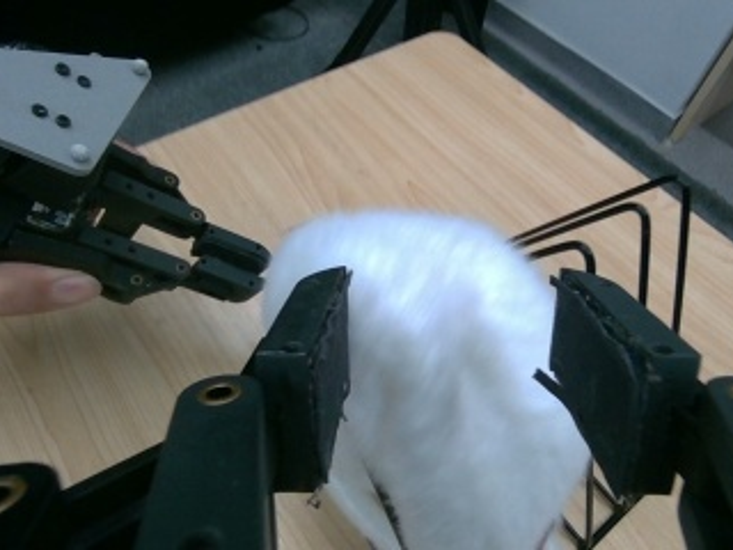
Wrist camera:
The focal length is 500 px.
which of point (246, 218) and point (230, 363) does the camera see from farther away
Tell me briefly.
That's point (246, 218).
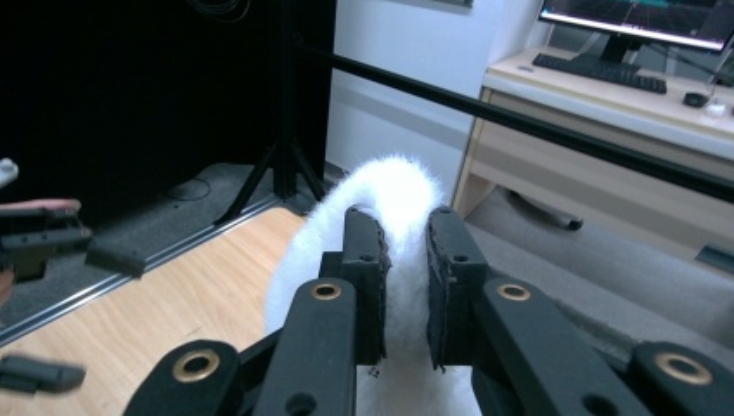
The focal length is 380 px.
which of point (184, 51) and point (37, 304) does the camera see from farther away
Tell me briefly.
That's point (184, 51).
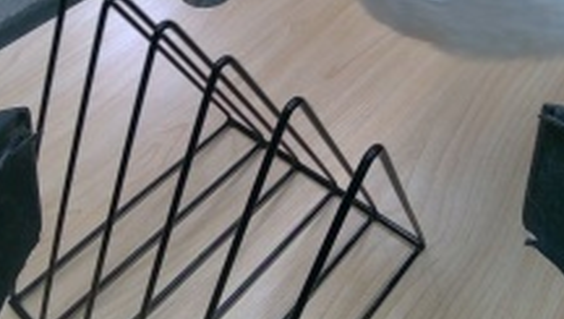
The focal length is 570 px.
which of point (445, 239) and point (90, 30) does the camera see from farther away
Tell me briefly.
That's point (90, 30).
